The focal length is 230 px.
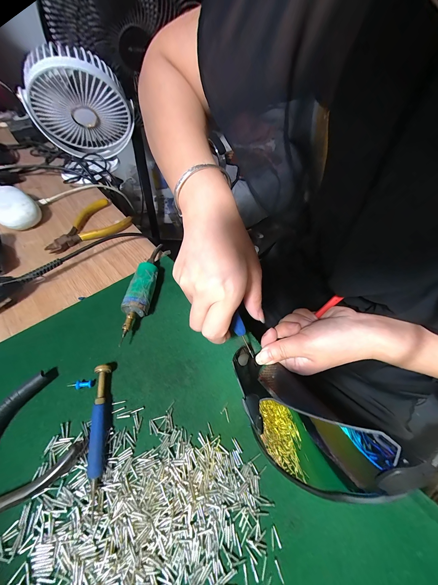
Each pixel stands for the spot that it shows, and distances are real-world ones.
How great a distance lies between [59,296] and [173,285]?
13.9cm

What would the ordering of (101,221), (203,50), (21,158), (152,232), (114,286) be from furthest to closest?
(152,232) > (21,158) > (101,221) > (114,286) > (203,50)

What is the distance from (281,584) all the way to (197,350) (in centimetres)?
17.7

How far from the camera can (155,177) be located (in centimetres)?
131.2

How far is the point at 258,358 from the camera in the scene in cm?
23.5

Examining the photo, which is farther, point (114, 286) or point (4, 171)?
point (4, 171)

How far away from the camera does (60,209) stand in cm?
37.7

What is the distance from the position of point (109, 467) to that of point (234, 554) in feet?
0.367

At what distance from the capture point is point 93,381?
22.2cm

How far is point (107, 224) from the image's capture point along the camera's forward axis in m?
0.367

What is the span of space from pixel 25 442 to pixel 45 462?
2.6cm

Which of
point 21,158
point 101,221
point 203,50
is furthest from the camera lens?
point 21,158

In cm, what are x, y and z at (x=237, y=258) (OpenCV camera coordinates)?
(1.5, -2.8, 18.6)

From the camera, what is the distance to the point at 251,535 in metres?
0.168

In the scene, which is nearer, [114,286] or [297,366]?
[297,366]

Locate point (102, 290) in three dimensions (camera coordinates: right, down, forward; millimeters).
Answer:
(-147, -3, 285)

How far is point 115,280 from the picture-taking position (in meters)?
0.298

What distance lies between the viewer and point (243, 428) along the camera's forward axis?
8.16 inches

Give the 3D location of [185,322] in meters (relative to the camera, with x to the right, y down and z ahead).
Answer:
(-0.039, 0.035, 0.267)

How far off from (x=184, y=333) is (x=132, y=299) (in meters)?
0.068

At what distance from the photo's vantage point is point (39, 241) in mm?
329

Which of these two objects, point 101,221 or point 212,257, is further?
point 101,221

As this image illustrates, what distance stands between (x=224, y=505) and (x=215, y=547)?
23 millimetres
